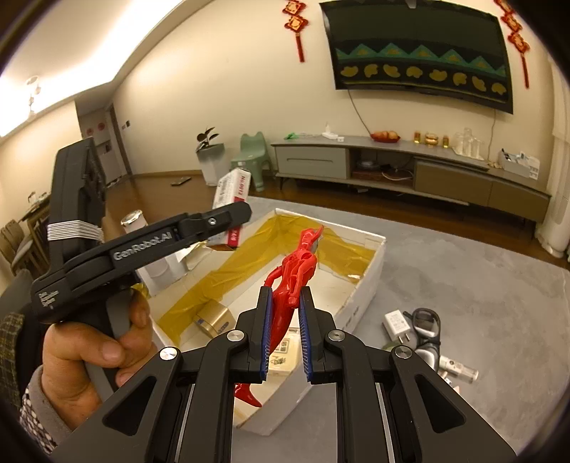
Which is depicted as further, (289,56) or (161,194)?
(161,194)

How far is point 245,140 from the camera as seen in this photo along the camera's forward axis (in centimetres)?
199.8

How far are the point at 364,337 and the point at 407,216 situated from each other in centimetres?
130.1

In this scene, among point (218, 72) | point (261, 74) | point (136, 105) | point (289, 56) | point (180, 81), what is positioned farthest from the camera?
point (136, 105)

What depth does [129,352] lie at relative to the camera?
0.366 ft

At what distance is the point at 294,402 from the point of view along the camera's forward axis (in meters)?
0.212

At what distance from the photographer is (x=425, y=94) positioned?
1043 mm

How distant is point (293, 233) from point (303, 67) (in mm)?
1748

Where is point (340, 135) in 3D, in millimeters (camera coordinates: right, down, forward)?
(473, -821, 1629)

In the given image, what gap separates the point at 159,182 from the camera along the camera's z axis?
3154 millimetres

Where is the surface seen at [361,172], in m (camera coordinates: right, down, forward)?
(0.574, -0.458, 1.480)

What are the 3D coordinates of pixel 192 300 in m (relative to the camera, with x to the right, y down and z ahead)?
(-0.148, 0.106, 0.331)

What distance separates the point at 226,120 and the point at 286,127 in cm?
78.7

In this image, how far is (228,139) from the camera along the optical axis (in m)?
2.301

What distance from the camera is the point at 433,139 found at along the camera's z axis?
121.7 centimetres

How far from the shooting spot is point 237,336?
0.076 m

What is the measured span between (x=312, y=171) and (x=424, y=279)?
1.417 m

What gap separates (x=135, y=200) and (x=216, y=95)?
187.0 cm

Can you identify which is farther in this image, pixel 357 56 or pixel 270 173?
pixel 270 173

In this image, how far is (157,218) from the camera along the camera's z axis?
6.479 feet

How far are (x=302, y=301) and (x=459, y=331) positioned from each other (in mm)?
347

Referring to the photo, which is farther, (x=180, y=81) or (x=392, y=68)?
(x=180, y=81)

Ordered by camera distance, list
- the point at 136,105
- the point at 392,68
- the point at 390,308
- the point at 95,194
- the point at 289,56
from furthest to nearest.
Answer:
1. the point at 136,105
2. the point at 289,56
3. the point at 392,68
4. the point at 390,308
5. the point at 95,194
